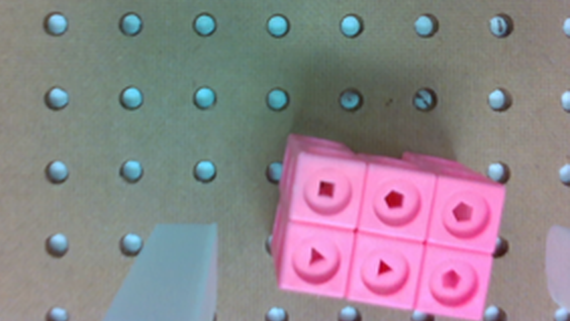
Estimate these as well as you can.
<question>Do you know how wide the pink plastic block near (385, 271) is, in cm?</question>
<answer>1.8 cm.</answer>
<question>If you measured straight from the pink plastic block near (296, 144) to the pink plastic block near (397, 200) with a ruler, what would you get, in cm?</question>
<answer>3.4 cm.</answer>
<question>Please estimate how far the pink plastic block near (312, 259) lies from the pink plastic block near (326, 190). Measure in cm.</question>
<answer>2.0 cm.</answer>
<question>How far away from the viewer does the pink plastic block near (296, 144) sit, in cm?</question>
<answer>19.1 cm.</answer>
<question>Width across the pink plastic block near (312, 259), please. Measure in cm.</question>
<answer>2.1 cm.</answer>
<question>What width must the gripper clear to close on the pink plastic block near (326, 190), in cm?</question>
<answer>1.9 cm.</answer>
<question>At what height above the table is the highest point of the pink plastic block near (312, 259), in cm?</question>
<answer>4.0 cm.</answer>
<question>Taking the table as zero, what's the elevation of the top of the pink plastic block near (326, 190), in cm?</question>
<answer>4.0 cm.</answer>
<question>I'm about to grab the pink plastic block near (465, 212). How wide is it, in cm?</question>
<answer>1.9 cm.</answer>
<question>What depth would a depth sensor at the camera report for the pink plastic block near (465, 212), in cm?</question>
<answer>18.0 cm.</answer>
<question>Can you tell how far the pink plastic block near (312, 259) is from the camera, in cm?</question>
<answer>17.9 cm.</answer>
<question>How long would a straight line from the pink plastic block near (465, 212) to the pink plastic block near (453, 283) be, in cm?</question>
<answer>2.1 cm.</answer>
